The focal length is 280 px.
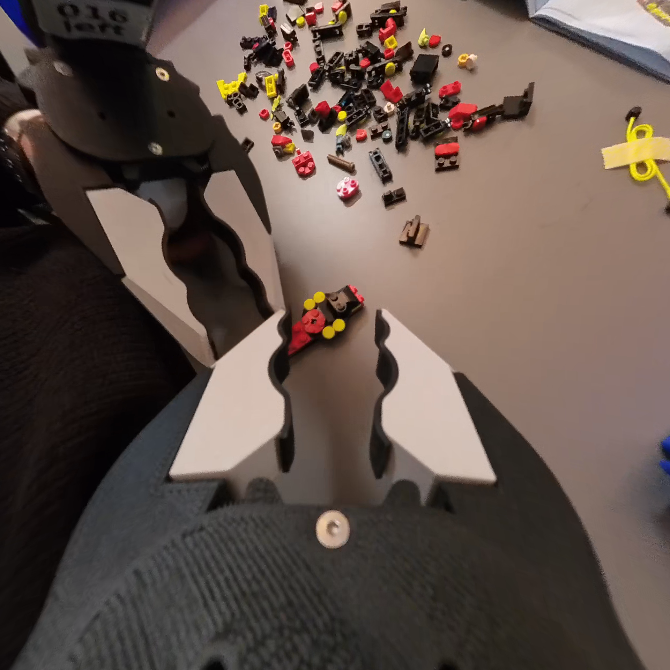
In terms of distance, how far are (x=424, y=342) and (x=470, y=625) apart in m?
0.148

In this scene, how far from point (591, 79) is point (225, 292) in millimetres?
297

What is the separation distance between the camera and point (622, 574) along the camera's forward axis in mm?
132

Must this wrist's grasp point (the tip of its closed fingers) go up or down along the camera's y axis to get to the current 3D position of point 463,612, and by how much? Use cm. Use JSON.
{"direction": "down", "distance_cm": 5.5}

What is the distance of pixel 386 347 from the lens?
104 millimetres

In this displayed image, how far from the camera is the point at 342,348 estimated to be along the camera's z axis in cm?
19.0

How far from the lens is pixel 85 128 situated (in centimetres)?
12.5

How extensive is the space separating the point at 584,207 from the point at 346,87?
0.205 metres

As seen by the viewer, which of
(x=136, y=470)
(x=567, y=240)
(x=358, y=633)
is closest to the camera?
(x=358, y=633)

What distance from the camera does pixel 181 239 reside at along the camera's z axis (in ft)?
0.652

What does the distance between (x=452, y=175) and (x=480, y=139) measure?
0.110 feet

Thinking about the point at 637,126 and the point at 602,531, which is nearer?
the point at 602,531

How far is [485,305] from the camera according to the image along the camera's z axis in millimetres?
175

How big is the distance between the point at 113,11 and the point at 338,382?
0.655 feet

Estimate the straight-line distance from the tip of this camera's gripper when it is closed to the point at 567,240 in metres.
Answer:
0.149

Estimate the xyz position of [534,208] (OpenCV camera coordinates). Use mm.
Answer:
(128, -81, 181)

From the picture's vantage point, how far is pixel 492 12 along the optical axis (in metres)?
0.221

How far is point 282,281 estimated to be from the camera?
0.697ft

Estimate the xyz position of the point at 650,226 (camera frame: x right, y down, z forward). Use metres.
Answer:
(0.182, -0.063, 0.162)

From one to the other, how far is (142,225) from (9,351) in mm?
109

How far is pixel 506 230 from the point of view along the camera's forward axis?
0.182 m

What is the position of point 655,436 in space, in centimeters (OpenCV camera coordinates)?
(16.1, 5.1, 14.1)

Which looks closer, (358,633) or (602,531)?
(358,633)

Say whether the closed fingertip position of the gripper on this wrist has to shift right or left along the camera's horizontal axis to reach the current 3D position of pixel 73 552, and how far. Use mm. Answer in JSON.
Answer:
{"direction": "left", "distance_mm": 47}

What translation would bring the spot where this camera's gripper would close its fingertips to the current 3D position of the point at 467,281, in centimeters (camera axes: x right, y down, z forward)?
(8.5, -2.0, 2.8)

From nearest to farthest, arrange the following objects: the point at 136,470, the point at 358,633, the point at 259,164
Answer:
the point at 358,633
the point at 136,470
the point at 259,164

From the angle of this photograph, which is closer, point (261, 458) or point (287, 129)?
point (261, 458)
